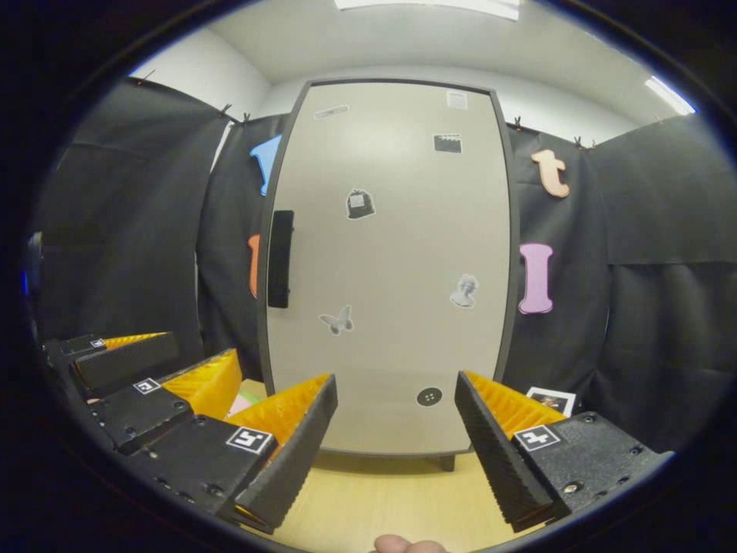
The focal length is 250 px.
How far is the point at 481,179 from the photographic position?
0.954 ft

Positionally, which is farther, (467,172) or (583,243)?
(583,243)

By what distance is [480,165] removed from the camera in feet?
0.95

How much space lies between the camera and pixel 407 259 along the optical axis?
11.79 inches

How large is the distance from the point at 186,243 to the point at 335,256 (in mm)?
1106

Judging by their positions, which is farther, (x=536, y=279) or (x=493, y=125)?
(x=536, y=279)

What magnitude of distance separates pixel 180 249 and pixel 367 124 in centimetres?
112.3

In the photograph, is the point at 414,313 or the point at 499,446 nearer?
the point at 499,446

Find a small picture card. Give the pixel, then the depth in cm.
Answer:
[552, 400], 47.9 cm

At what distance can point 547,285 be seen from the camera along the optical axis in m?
0.79

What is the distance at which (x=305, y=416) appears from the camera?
9.8 centimetres

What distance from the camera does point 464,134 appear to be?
0.947ft

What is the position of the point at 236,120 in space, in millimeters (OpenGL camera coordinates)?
(-788, 1006, -985)

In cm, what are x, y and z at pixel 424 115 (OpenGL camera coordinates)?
(7.7, 27.6, -29.0)

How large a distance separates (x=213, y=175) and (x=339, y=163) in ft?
3.83

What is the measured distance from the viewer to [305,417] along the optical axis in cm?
9.7

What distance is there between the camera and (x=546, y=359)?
78.9 centimetres

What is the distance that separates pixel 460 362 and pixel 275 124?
1.35 metres

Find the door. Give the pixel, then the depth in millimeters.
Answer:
(397, 253), 300 millimeters
